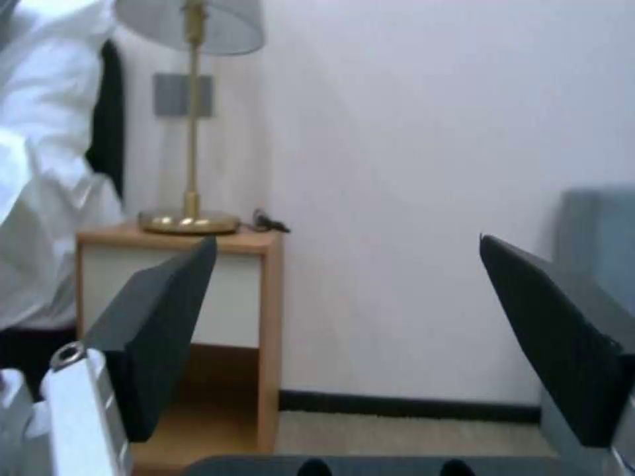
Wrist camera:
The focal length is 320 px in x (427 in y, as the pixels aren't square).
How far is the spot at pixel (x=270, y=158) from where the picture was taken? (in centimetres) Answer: 96.8 centimetres
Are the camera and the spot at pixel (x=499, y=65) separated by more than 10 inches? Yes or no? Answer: Yes
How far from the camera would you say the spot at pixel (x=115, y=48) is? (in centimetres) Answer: 90.9 centimetres
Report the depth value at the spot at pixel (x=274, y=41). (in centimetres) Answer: 94.0 centimetres
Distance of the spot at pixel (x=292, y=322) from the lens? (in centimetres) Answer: 100.7 centimetres
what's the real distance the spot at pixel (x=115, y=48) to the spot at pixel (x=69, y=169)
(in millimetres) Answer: 326 millimetres
